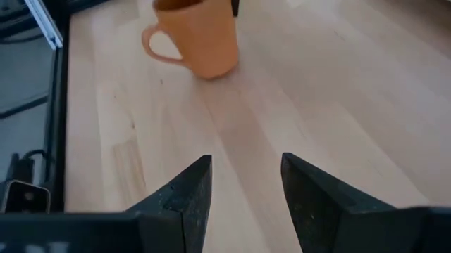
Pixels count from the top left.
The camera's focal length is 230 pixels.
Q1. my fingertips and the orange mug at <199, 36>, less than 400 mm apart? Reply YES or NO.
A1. YES.

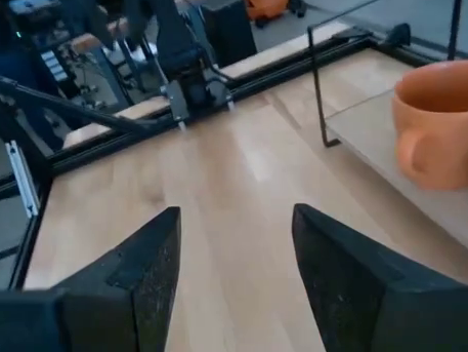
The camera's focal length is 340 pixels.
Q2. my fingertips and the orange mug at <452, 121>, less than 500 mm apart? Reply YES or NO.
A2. YES.

